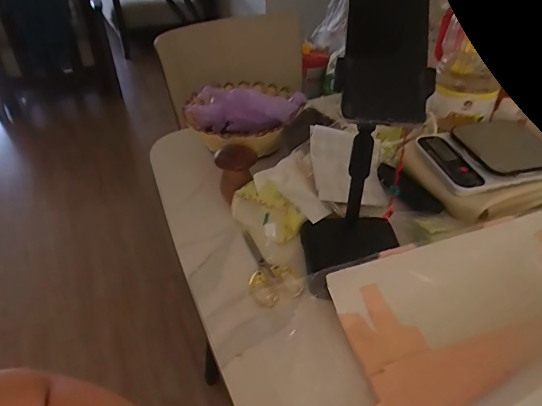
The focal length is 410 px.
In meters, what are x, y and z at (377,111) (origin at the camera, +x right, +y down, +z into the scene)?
(0.093, -0.081, 0.361)

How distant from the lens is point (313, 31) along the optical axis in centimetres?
132.9

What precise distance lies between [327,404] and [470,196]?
0.341m

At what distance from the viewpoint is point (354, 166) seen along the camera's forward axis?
466 mm

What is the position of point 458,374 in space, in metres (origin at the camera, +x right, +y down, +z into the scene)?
(0.177, 0.161, 0.400)

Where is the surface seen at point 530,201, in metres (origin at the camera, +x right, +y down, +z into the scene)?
(0.352, -0.003, 0.567)

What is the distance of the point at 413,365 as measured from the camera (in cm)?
40.2

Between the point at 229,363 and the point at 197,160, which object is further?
the point at 197,160

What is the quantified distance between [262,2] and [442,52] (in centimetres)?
153.9

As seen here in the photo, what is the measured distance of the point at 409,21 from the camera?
37.6cm

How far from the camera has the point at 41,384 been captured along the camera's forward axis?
0.995 ft

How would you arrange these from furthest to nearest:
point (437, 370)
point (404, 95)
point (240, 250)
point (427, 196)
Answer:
point (427, 196) → point (240, 250) → point (437, 370) → point (404, 95)

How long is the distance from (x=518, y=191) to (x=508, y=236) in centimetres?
9.0

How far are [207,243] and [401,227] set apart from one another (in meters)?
0.258

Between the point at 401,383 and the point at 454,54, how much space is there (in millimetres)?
542

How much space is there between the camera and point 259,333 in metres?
0.448

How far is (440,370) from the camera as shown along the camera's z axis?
0.401 metres

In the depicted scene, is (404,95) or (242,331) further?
(242,331)

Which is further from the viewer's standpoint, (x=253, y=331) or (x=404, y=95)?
(x=253, y=331)

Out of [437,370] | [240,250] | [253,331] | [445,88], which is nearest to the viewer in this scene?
[437,370]

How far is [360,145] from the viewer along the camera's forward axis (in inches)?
17.70

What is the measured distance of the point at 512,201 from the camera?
559 millimetres

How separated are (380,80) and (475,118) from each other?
0.391m
